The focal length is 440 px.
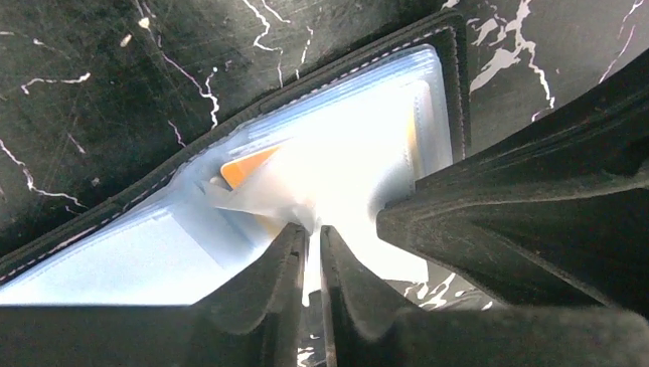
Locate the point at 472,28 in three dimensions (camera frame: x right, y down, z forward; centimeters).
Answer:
(4.2, -4.5, 12.5)

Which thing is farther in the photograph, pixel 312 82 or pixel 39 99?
pixel 312 82

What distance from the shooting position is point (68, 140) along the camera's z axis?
0.098 m

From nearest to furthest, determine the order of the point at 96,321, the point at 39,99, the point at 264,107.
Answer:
the point at 96,321
the point at 39,99
the point at 264,107

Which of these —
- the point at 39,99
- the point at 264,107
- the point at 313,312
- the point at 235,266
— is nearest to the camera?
the point at 39,99

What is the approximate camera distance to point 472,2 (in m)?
0.118

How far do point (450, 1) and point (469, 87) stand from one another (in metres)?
0.036

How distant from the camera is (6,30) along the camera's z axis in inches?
3.06

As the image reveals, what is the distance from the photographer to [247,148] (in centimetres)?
11.2

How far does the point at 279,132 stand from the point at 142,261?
0.053 meters

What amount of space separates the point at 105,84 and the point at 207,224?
0.047 metres

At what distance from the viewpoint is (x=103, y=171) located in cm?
10.8

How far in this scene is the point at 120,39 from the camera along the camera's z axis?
0.087 m

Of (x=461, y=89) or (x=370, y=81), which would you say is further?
(x=461, y=89)

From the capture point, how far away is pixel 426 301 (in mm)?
270

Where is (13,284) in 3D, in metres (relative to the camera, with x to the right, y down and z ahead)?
(-0.081, 0.026, 0.111)

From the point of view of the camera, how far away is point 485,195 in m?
0.104

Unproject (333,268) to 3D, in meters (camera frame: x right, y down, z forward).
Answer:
(0.002, 0.019, 0.099)

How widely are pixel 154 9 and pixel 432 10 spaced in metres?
0.070

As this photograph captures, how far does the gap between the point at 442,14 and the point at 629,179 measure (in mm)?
64

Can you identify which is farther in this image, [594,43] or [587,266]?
[594,43]

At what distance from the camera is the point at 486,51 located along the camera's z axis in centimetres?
13.4

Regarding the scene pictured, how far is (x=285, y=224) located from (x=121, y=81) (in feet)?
0.210
